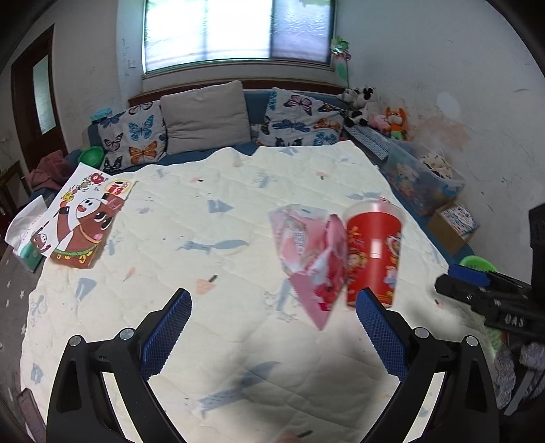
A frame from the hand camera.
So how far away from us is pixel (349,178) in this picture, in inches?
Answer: 17.8
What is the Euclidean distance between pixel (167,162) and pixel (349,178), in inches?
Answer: 47.6
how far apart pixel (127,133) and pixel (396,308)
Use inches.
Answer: 65.9
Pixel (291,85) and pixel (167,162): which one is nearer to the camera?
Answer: pixel (167,162)
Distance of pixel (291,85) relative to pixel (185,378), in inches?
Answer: 78.9
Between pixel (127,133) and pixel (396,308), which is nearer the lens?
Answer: pixel (396,308)
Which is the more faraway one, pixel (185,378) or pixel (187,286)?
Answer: pixel (187,286)
